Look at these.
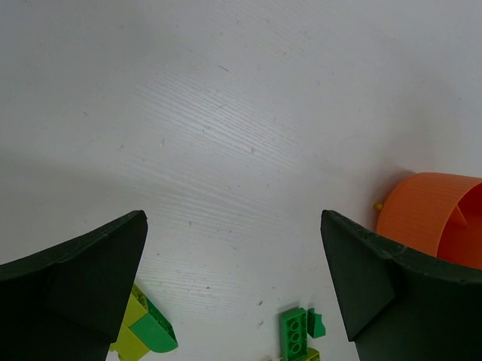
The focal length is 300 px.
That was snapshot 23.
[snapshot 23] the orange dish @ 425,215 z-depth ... 321 millimetres.
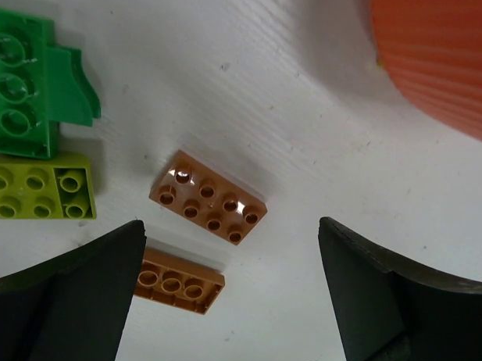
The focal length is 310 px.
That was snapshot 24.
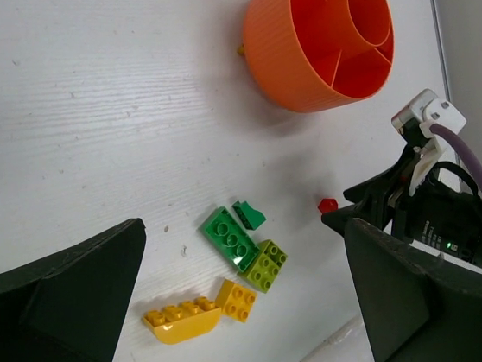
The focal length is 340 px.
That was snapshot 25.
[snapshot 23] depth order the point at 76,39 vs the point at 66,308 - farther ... The point at 76,39.
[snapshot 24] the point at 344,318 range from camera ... 112 millimetres.
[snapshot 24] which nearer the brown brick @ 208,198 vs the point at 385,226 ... The brown brick @ 208,198.
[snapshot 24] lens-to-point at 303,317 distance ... 250 millimetres.
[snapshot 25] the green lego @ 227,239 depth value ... 332 millimetres.
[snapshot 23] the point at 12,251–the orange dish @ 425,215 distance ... 391 millimetres.
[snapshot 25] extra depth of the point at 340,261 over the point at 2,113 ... 184 millimetres.
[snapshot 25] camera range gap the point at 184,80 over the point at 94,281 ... 219 millimetres.
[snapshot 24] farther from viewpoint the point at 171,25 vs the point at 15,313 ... The point at 171,25.
